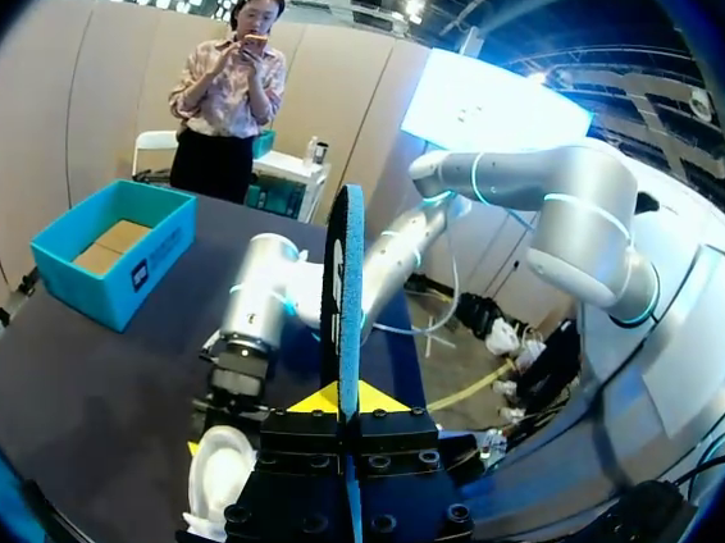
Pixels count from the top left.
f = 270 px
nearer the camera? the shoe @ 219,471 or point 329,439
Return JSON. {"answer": "point 329,439"}
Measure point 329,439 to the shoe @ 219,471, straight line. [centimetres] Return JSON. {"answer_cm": 28.6}
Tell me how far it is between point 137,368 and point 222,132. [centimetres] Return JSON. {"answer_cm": 87.6}
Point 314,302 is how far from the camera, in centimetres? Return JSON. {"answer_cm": 39.5}
